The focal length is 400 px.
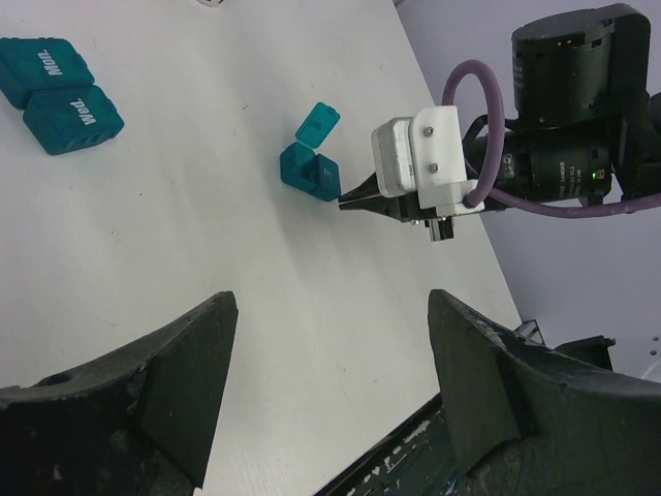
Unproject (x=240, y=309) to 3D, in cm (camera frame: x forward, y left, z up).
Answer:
(27.5, 6.6, -4.2)

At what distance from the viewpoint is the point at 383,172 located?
8.88 inches

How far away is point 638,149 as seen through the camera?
0.24 metres

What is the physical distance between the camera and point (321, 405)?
0.981 feet

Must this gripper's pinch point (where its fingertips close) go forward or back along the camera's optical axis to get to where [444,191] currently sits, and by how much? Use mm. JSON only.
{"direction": "forward", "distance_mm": 69}

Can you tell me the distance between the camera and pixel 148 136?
26.9cm

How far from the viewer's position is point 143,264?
0.774ft

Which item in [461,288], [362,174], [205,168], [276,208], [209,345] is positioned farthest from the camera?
[461,288]

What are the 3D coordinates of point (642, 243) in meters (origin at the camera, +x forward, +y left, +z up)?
(0.640, -0.492, 0.006)

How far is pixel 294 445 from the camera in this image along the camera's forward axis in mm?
269

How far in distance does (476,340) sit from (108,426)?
79 millimetres

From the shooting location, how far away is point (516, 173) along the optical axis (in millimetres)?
275

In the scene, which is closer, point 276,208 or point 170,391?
point 170,391

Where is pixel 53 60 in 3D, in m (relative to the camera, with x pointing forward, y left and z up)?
(0.214, 0.152, 0.100)

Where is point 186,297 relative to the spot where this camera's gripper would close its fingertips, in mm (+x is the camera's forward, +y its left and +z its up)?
(99, 91, -12)

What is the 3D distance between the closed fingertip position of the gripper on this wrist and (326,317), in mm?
191

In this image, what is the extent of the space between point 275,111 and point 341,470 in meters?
0.31

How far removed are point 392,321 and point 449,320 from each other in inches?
11.44

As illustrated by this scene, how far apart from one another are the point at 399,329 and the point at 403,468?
12.7 cm

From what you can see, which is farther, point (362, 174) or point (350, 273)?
point (362, 174)

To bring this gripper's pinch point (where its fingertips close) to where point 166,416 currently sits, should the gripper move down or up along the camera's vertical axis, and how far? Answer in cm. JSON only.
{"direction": "down", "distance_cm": 1.8}

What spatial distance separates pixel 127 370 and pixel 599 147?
0.970 ft

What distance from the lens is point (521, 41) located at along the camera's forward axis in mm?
239

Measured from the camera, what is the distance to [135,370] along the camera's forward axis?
0.08m

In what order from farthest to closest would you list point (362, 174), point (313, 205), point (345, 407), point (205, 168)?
point (362, 174) → point (313, 205) → point (345, 407) → point (205, 168)

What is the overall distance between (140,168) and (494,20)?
75.4 centimetres

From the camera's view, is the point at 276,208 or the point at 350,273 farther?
the point at 350,273
